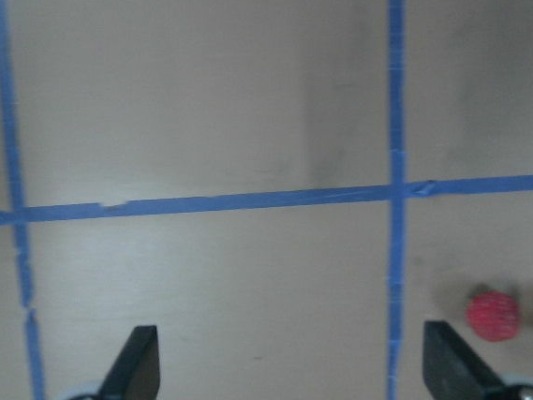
> Required end-effector translation to the blue tape at 8,127?
A. right by 16.8 cm; down by 7.6 cm; forward by 11.8 cm
B. right by 16.8 cm; up by 7.6 cm; forward by 11.8 cm
C. left by 16.8 cm; down by 7.6 cm; forward by 11.8 cm
D. left by 16.8 cm; up by 7.6 cm; forward by 11.8 cm
D
